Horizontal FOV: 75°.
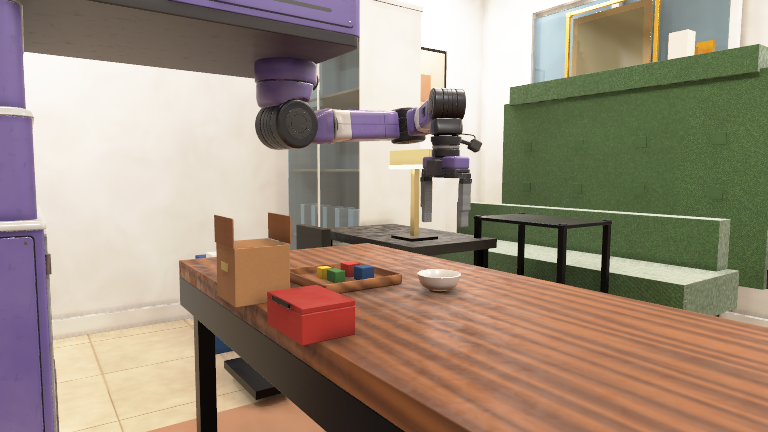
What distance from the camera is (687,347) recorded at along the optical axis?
79.3cm

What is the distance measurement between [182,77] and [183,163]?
1.961 feet

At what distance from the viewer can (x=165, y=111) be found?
3.47m

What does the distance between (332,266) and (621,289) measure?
1536 millimetres

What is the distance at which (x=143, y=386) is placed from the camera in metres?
2.48

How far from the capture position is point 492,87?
16.656 feet

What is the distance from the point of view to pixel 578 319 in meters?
0.94

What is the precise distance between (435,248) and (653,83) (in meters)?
1.87

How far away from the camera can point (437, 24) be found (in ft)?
15.74

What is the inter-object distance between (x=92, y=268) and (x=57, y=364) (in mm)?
717

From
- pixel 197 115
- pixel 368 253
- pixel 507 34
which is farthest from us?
pixel 507 34

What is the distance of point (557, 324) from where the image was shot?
911mm

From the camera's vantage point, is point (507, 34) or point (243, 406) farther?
point (507, 34)

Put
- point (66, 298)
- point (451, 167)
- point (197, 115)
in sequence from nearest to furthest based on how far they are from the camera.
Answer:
point (451, 167), point (66, 298), point (197, 115)

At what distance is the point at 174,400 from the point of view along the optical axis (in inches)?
91.58

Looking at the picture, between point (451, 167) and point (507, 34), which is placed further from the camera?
point (507, 34)

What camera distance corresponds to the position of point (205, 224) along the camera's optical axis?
368.0cm

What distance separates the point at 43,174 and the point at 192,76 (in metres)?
1.14

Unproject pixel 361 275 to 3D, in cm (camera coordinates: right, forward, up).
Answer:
(-5.5, 123.7, -14.6)

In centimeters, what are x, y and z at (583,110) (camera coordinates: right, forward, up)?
(136.2, 343.6, 72.0)

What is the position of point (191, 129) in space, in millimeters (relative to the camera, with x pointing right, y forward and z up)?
(-1367, 3576, 614)

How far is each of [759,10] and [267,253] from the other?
369.3cm

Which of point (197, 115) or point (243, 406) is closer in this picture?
point (243, 406)
